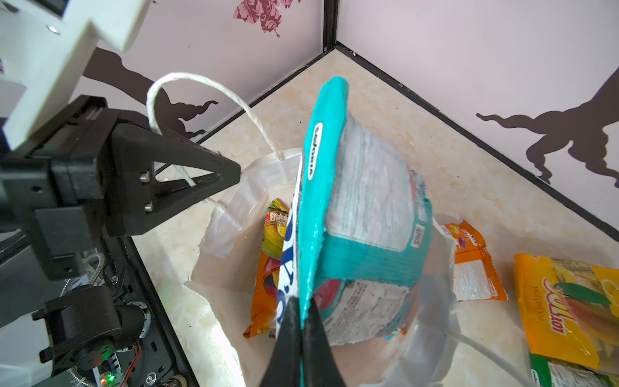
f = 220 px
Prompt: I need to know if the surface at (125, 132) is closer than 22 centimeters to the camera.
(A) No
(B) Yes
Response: (B) Yes

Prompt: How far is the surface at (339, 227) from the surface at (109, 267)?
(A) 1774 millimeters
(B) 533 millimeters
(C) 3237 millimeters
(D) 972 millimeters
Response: (B) 533 millimeters

